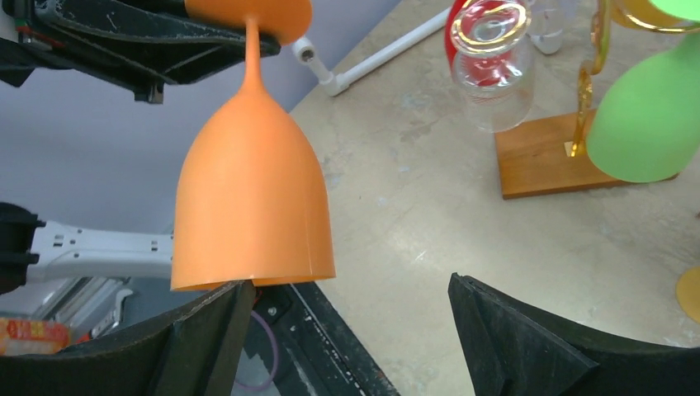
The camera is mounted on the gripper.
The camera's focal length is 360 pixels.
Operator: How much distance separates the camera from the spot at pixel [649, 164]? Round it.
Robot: The spot at pixel [649, 164] sits about 30 cm away.
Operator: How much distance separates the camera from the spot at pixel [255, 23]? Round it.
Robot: The spot at pixel [255, 23] sits about 22 cm away.
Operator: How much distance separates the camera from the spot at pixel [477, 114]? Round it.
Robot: The spot at pixel [477, 114] sits about 35 cm away.
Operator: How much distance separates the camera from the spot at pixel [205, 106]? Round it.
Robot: The spot at pixel [205, 106] sits about 72 cm away.
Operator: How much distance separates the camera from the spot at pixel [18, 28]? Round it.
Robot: The spot at pixel [18, 28] sits about 17 cm away.
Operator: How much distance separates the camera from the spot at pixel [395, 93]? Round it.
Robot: The spot at pixel [395, 93] sits about 71 cm away.
